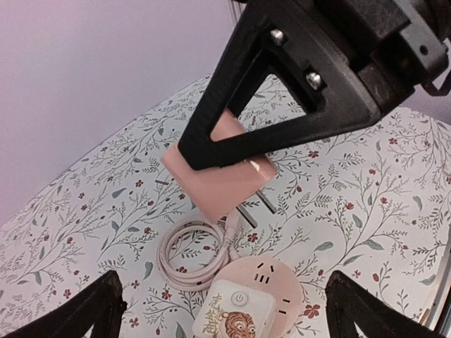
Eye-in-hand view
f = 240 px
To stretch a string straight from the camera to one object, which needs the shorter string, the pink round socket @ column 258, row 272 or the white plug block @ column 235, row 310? The white plug block.
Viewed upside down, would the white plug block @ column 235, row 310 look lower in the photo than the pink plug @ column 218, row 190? No.
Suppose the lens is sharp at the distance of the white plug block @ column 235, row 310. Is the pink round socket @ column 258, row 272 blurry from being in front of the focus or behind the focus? Behind the focus.
